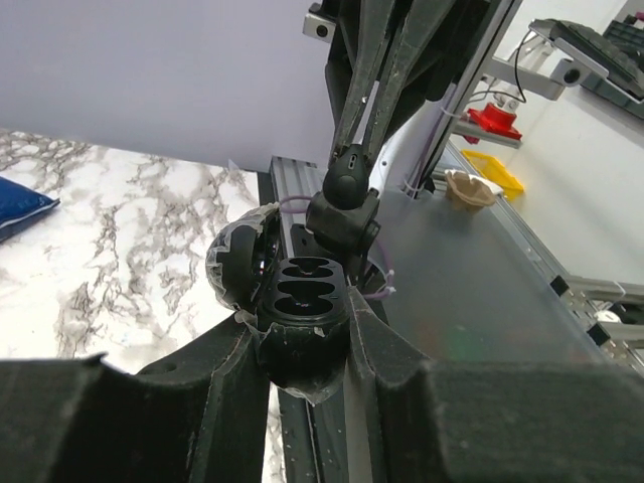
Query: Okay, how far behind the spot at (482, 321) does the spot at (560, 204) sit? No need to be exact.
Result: Roughly 167cm
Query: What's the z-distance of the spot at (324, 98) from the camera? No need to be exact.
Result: Roughly 70cm
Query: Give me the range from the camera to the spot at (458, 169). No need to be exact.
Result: Roughly 104cm
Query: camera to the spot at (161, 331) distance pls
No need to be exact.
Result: Roughly 42cm
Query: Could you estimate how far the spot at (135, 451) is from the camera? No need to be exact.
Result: Roughly 5cm
